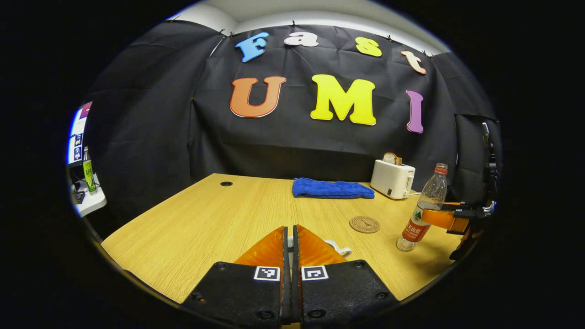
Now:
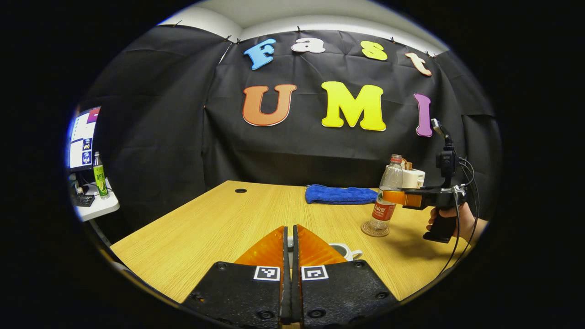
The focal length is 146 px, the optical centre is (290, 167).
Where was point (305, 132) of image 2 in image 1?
[293, 125]
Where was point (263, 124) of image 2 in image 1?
[250, 115]
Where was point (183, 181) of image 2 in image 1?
[170, 174]
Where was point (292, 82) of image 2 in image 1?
[282, 74]
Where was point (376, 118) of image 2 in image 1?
[366, 112]
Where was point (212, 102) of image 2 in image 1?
[200, 94]
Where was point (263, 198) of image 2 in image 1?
[248, 192]
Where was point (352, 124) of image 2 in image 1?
[341, 117]
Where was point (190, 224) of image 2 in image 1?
[174, 219]
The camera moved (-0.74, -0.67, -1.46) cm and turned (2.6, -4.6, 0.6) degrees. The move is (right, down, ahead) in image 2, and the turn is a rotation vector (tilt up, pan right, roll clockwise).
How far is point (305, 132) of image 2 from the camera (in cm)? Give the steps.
In image 1: (293, 125)
Lens distortion: too large to triangulate
Depth by eye ≈ 71.4 cm
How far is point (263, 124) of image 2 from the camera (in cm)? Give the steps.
In image 1: (250, 115)
Lens distortion: too large to triangulate
Depth by eye ≈ 74.6 cm
